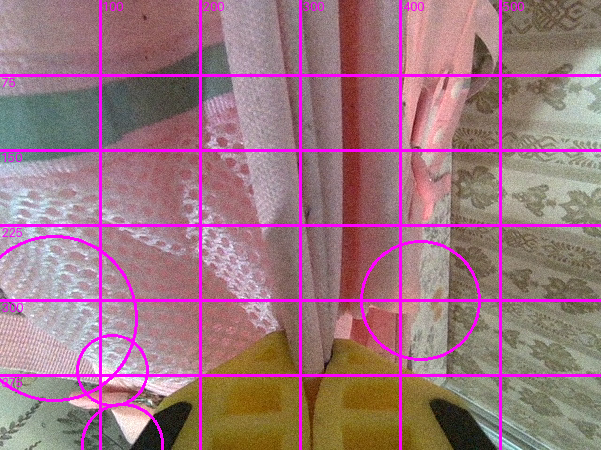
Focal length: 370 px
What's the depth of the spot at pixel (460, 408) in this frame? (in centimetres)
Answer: 6.0
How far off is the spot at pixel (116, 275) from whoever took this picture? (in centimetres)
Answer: 9.7
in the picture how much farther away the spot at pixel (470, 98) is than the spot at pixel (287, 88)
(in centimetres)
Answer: 38.6
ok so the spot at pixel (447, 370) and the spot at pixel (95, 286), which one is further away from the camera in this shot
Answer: spot at pixel (447, 370)
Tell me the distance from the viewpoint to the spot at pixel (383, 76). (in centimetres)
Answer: 8.9
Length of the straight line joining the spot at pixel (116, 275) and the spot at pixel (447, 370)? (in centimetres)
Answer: 84.1
